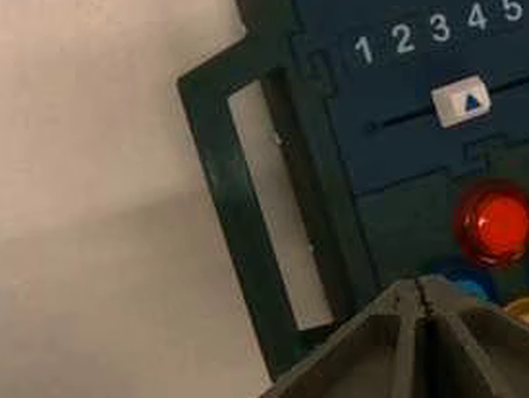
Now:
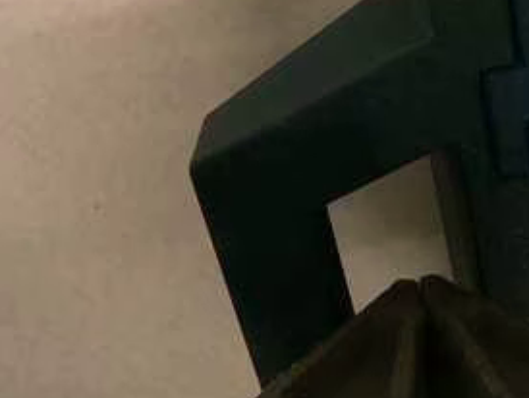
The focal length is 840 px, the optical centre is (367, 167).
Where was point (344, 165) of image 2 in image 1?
[245, 73]
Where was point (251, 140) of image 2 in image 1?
[210, 64]
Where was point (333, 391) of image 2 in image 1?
on the gripper
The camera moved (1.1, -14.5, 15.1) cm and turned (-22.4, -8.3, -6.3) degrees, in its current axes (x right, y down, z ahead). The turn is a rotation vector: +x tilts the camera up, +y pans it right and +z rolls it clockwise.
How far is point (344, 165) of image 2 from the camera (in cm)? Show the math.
In image 1: (245, 73)
Lens distortion: small
With the camera's turn undone = (245, 73) rotated by (22.4, 8.3, 6.3) degrees = (393, -300)
Shift in y = -300 - 165 = -465 px
Pixels from centre = -300 - 167 = -467 px
Depth = (focal length * move down - pixels from centre * move ahead) / shift = (840 * (-14.5) - (-467) * 15.1) / (-465) = (-12180 - (-7051.7)) / (-465) = -5128.3 / (-465) = 11.0 cm
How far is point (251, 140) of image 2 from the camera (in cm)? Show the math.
In image 1: (210, 64)
Lens distortion: small
With the camera's turn undone = (210, 64) rotated by (22.4, 8.3, 6.3) degrees = (355, -314)
Shift in y = -314 - 140 = -454 px
Pixels from centre = -314 - 167 = -481 px
Depth = (focal length * move down - pixels from centre * move ahead) / shift = (840 * (-14.5) - (-481) * 15.1) / (-454) = (-12180 - (-7263.1)) / (-454) = -4916.9 / (-454) = 10.8 cm
